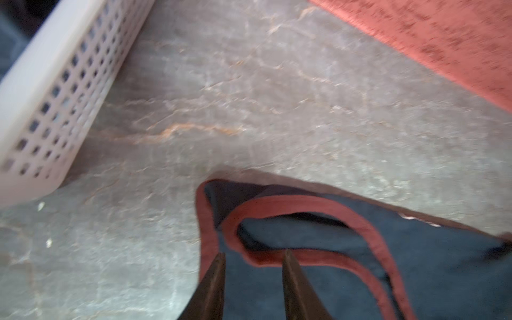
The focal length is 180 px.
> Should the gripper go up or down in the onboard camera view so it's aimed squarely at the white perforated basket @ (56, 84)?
Up
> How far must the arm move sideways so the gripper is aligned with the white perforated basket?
0.112 meters to the left
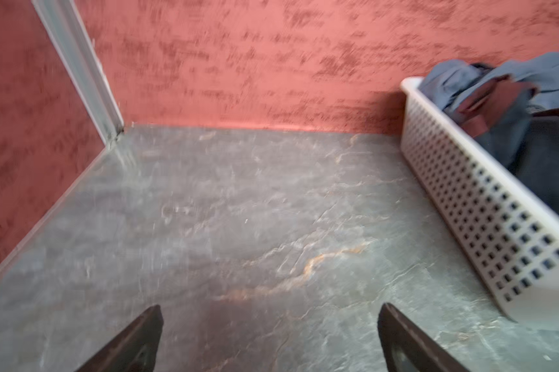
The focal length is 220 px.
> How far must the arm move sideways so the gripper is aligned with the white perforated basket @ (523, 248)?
0.205 meters to the right
